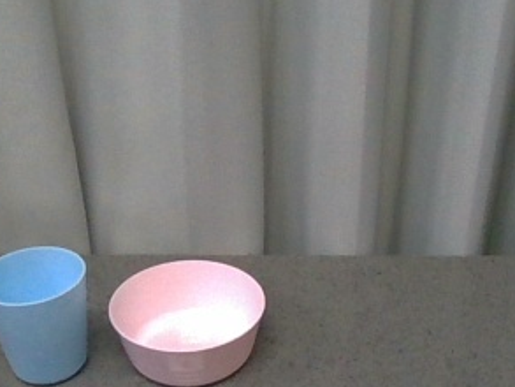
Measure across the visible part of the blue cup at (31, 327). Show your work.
Physical span ≈ 10.3 cm
Opposite edges: (29, 249), (34, 384)
Span in pixels = √((34 - 29)² + (384 - 249)²) = 135 px
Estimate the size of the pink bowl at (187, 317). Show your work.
Physical span ≈ 11.3 cm
Opposite edges: (113, 323), (259, 323)
Span in pixels = 259 - 113 = 146 px
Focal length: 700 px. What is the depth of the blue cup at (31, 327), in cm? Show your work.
Depth = focal length × physical span / span in pixels = 700 × 10.3 / 135 = 53.4 cm
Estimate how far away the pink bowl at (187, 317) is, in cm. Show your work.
Depth = focal length × physical span / span in pixels = 700 × 11.3 / 146 = 54.2 cm
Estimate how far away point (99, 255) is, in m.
0.696
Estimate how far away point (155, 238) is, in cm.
68.9
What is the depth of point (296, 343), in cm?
57.1
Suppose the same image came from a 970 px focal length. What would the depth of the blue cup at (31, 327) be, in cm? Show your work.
Depth = focal length × physical span / span in pixels = 970 × 10.3 / 135 = 74.0 cm
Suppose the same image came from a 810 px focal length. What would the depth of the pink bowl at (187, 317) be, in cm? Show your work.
Depth = focal length × physical span / span in pixels = 810 × 11.3 / 146 = 62.7 cm
